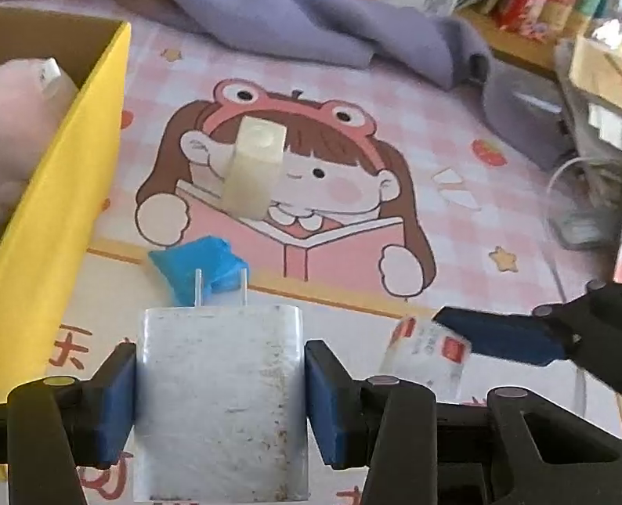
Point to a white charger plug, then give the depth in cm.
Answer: (x=222, y=426), 12 centimetres
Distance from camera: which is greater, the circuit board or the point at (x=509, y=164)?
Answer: I don't see the circuit board anywhere in the frame.
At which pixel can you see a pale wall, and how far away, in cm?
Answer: I don't see any pale wall in this image.
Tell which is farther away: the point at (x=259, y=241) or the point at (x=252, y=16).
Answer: The point at (x=252, y=16).
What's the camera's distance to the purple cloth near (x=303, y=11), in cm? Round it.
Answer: 51 centimetres.
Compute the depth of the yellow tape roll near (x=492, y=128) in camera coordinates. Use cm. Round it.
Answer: I don't see a yellow tape roll.
